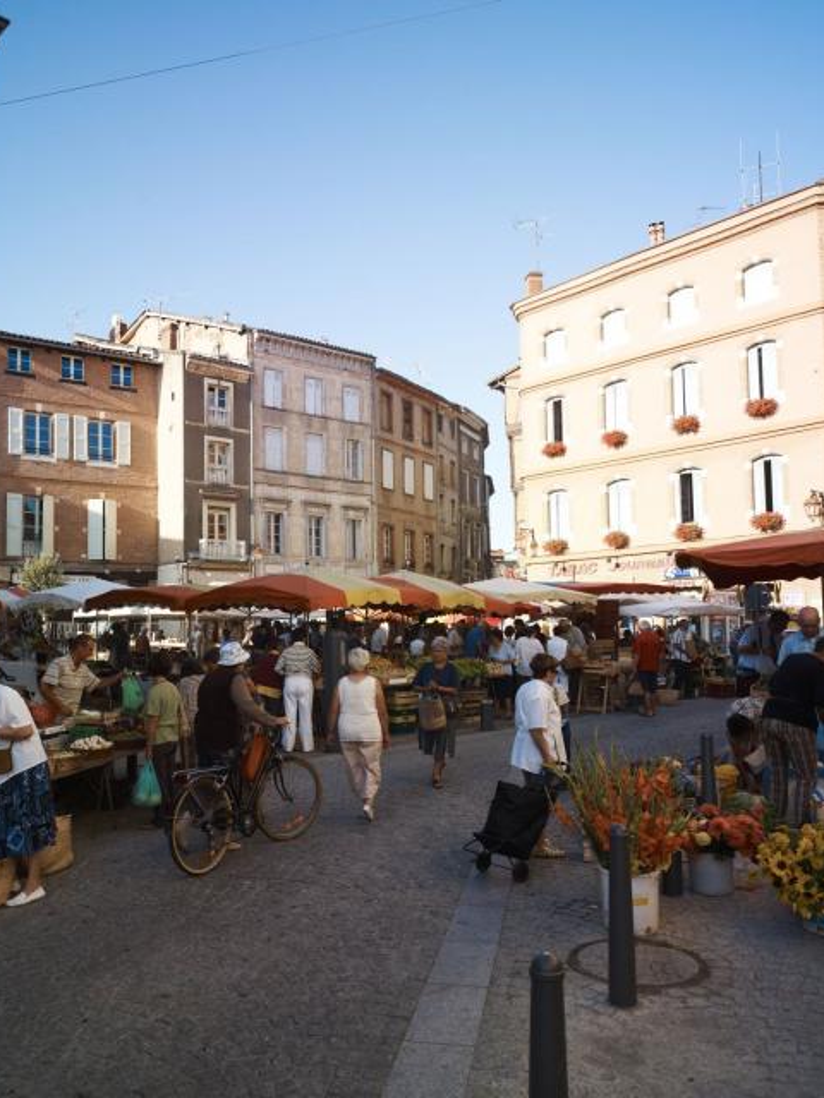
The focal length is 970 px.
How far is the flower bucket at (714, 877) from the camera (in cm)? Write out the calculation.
Edges: (689, 874), (733, 874)
Real size: about 29.2 cm
Size in pixels = 733 - 689 = 44 px
Depth = focal length * real size / size in pixels = 970 * 29.2 / 44 = 643.7 cm
